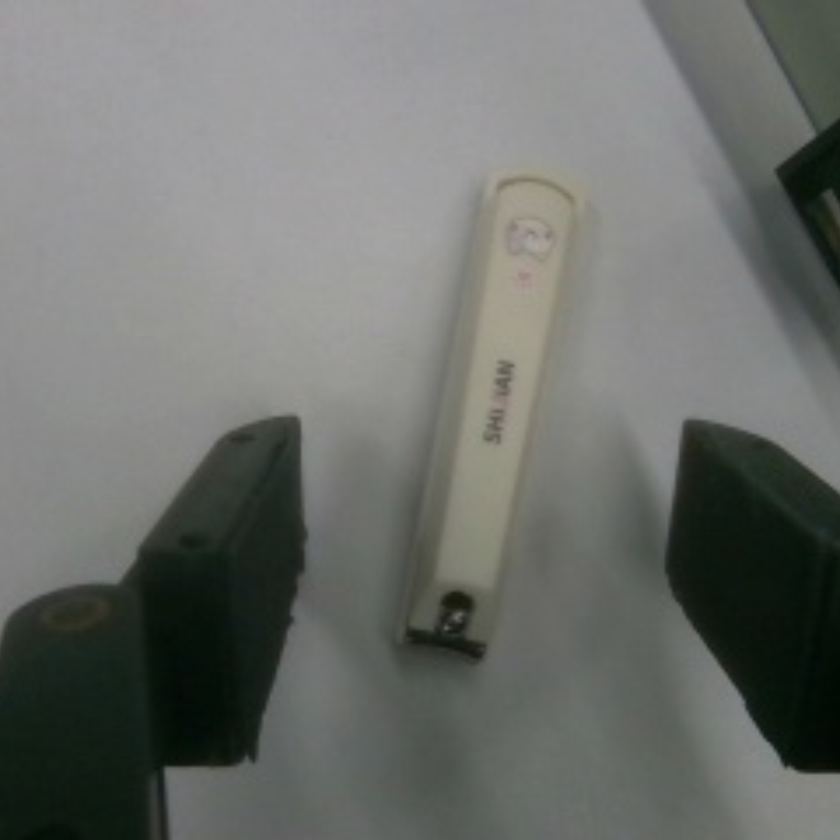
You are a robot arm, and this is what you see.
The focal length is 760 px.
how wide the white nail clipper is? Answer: about 1.3cm
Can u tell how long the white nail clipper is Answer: about 7.0cm
